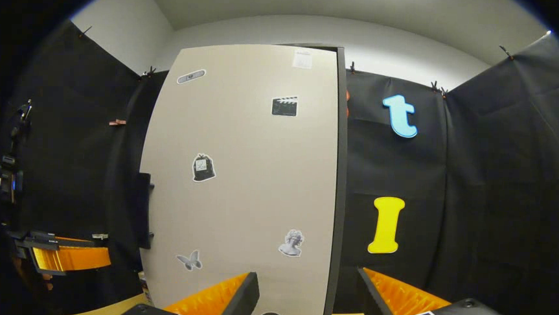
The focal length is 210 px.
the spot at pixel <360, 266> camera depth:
734 mm.
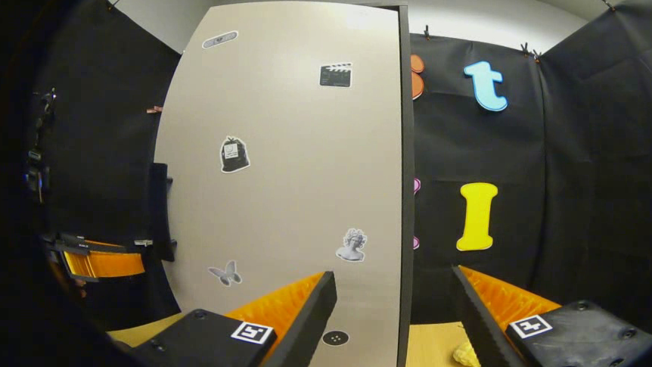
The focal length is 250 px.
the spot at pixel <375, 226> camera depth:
310 mm.
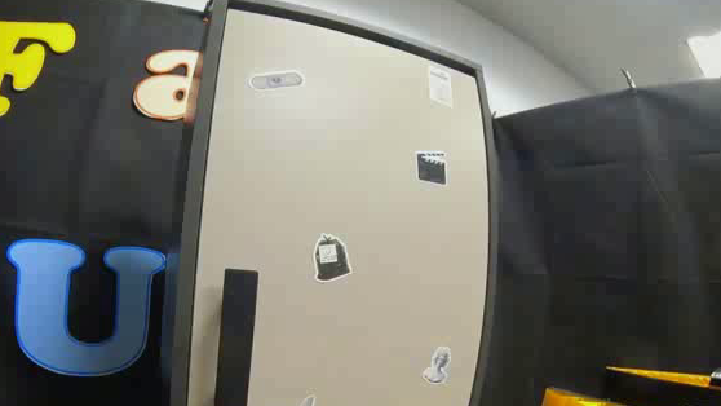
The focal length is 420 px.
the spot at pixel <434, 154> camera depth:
501 mm.
